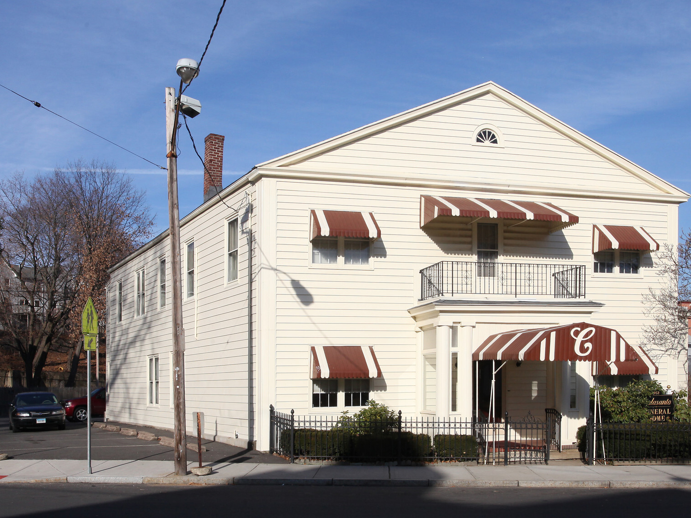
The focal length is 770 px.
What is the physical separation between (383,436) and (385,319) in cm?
370

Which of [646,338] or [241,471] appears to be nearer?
[241,471]

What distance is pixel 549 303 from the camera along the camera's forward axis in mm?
19347

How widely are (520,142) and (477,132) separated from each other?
1.34m

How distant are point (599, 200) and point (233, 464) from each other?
41.6ft

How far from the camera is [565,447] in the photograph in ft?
64.7

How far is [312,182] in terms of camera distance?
64.3ft

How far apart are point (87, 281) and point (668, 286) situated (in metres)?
33.9

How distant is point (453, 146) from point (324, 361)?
700cm

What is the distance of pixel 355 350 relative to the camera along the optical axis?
62.7 feet

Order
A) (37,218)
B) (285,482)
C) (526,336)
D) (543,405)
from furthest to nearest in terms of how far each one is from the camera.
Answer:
1. (37,218)
2. (543,405)
3. (526,336)
4. (285,482)

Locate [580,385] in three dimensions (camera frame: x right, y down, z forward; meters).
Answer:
(6.35, 3.40, 20.41)

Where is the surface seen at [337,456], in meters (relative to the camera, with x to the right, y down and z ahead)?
(-0.18, 4.41, 17.10)

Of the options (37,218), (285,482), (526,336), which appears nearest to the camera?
(285,482)

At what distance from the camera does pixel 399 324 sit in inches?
782

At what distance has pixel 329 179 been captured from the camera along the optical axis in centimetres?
1970

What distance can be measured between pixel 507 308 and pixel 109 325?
2165 centimetres

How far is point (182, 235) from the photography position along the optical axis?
2597 cm

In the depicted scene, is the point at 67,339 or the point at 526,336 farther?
the point at 67,339

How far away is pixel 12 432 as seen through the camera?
27813mm

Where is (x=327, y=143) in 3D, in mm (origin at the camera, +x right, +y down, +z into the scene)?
(-456, -2979, 19788)

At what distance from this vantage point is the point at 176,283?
50.2ft

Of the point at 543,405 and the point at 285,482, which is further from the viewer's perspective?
the point at 543,405
